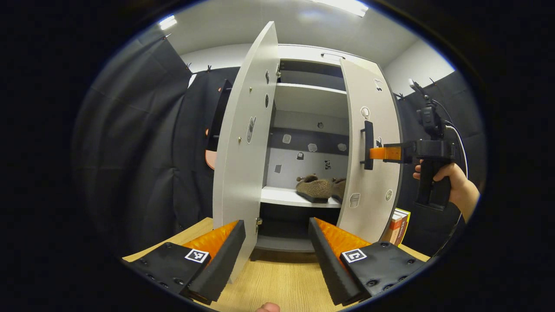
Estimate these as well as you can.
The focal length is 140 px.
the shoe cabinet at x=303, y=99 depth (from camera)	642 millimetres.
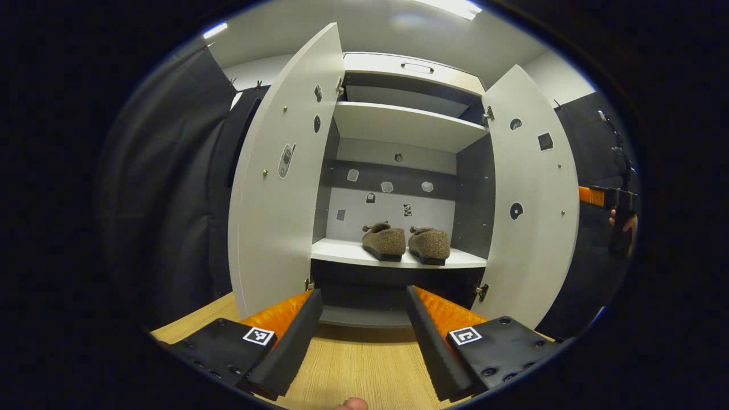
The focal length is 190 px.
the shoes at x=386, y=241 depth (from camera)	464 millimetres.
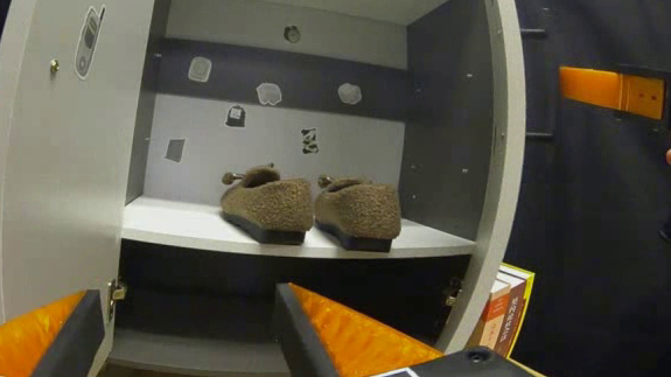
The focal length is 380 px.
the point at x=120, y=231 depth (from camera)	426 millimetres.
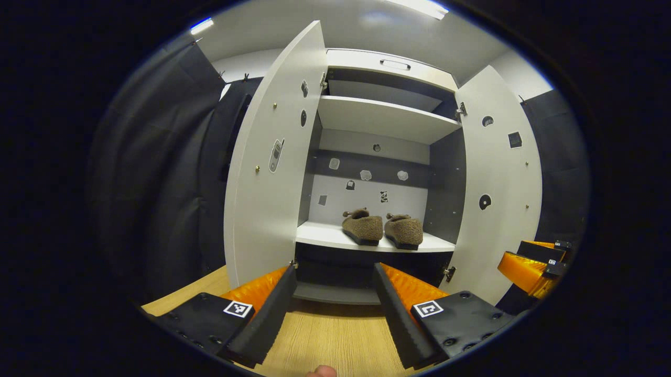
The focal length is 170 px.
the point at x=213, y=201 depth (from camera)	941 millimetres.
